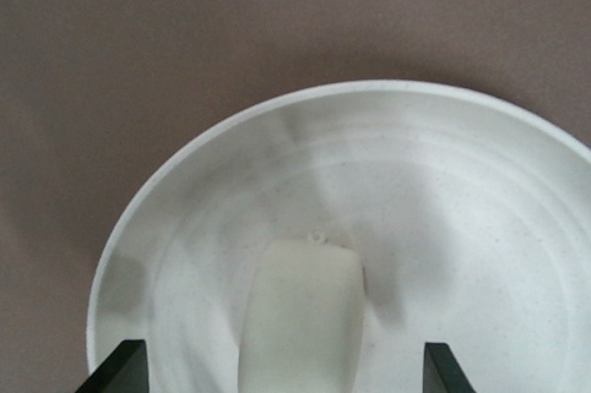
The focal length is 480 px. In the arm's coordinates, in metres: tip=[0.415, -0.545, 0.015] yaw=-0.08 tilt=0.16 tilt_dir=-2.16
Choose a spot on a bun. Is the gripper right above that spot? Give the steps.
Bun: pixel (301, 350)
Going straight down, the gripper lands at: (285, 370)
Gap right in the picture ≈ 0.008 m
Gap up in the picture ≈ 0.017 m
Picture right, in the arm's axes = (cos(yaw), sin(yaw)) = (cos(-0.08), sin(-0.08)) = (0.997, -0.080)
Picture up, in the arm's axes = (-sin(yaw), cos(yaw)) = (0.080, 0.997)
Move = gap right × picture right + gap up × picture up = 0.008 × (0.997, -0.080) + 0.017 × (0.080, 0.997) = (0.009, 0.016) m
New position = tip + move = (0.415, -0.545) + (0.009, 0.016) = (0.424, -0.529) m
Length of the move = √(0.009² + 0.016²) = 0.018 m
Lined up (within 0.02 m)? 0.018 < 0.02, so yes
